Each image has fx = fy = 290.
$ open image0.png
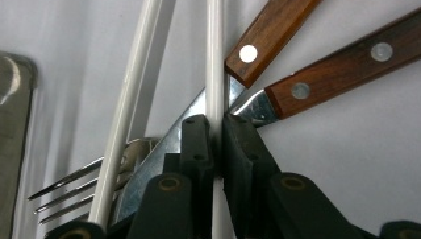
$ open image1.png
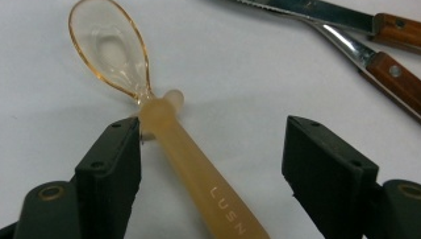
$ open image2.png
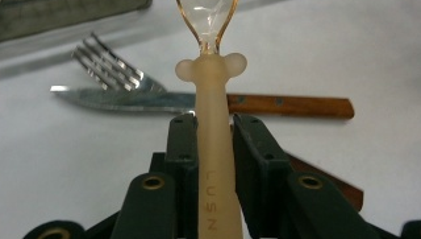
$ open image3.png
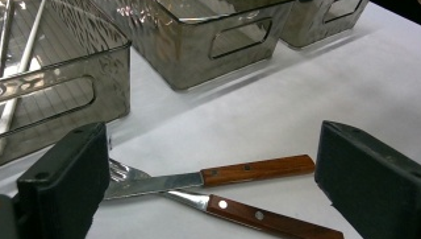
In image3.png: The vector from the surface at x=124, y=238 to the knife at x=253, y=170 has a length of 10.7cm.
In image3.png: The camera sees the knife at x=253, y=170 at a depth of 22.8cm.
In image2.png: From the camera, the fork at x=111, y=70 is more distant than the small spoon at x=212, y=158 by 9.4cm.
